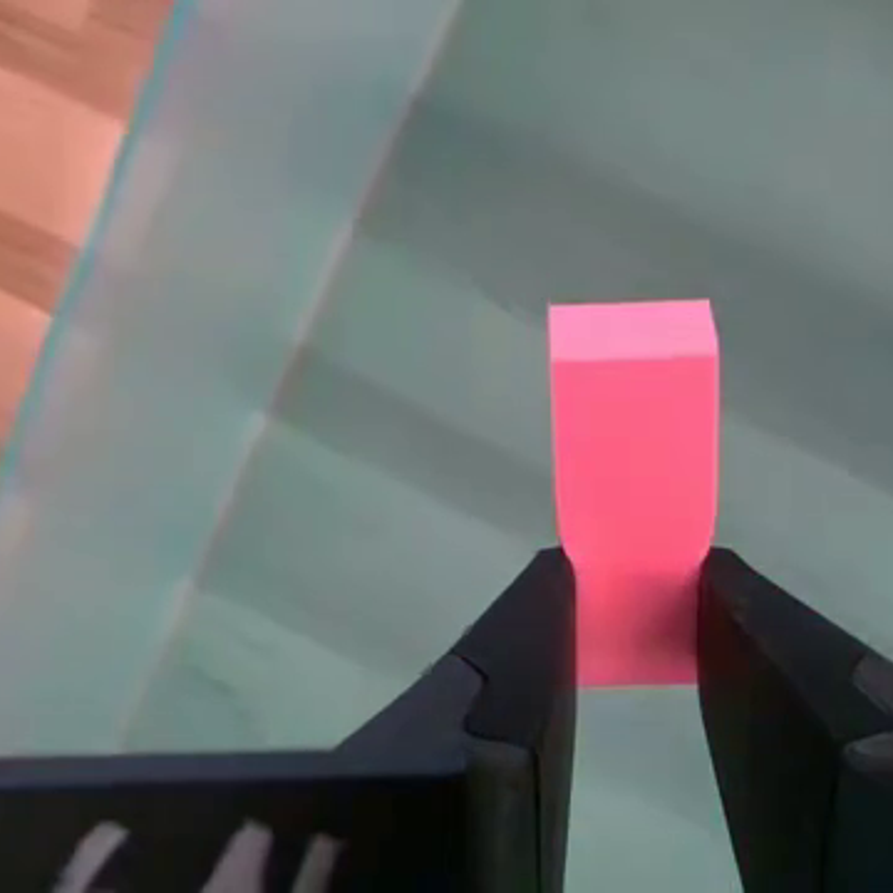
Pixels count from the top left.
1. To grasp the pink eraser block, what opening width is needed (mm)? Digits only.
19
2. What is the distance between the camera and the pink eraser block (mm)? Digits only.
91
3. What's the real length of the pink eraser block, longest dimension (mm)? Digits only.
49
